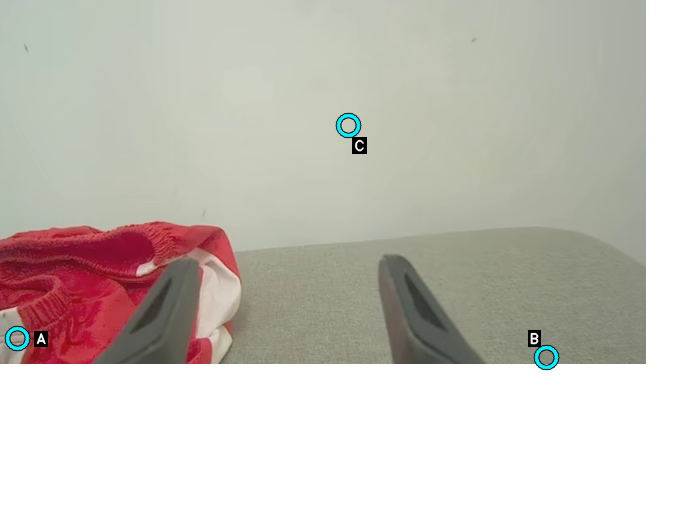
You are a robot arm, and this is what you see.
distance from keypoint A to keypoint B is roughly 0.330 metres
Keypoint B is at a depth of 0.303 metres.
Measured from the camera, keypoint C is 0.642 metres away.
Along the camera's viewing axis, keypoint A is 0.216 metres out.
